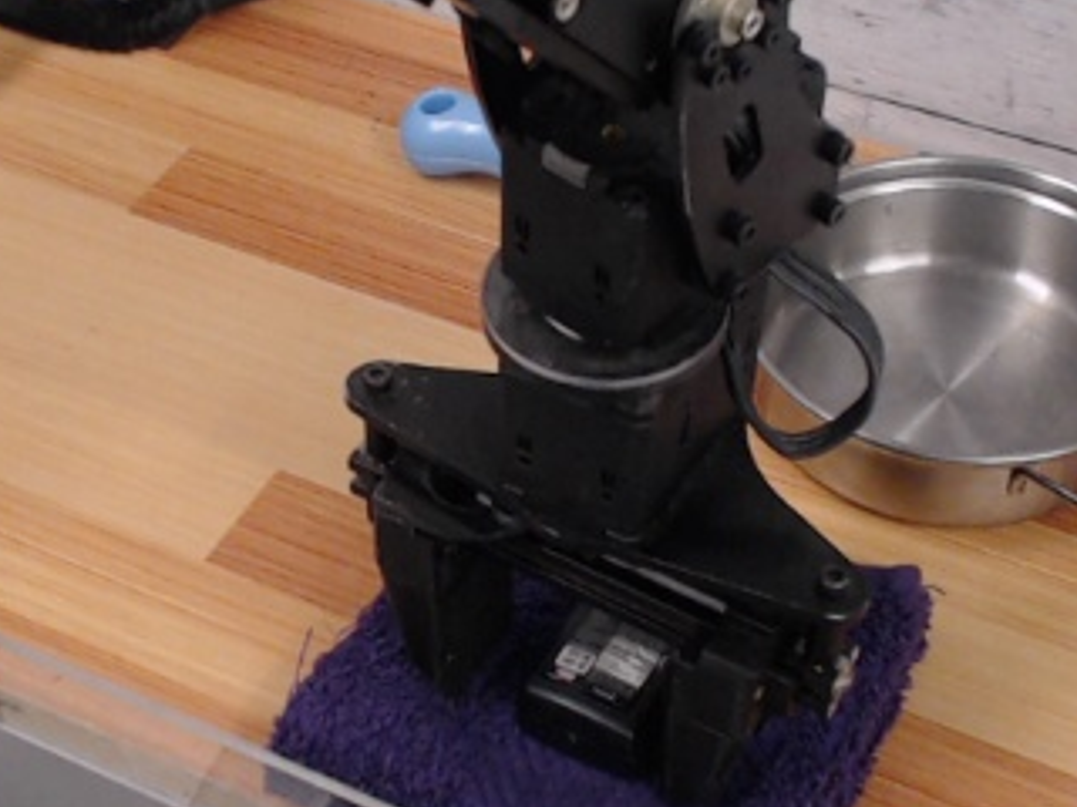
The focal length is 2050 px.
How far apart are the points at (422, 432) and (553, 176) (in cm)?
7.9
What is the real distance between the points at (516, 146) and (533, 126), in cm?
0.4
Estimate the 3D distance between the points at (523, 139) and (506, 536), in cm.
9.6
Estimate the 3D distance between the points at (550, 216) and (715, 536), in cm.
7.2
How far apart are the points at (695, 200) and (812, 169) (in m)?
0.03
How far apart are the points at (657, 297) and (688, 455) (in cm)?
4.9
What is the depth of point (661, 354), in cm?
31.7
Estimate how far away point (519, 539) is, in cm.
37.3
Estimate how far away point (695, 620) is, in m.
0.36
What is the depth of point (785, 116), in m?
0.30
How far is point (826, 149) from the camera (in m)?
0.31
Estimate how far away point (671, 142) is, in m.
0.30
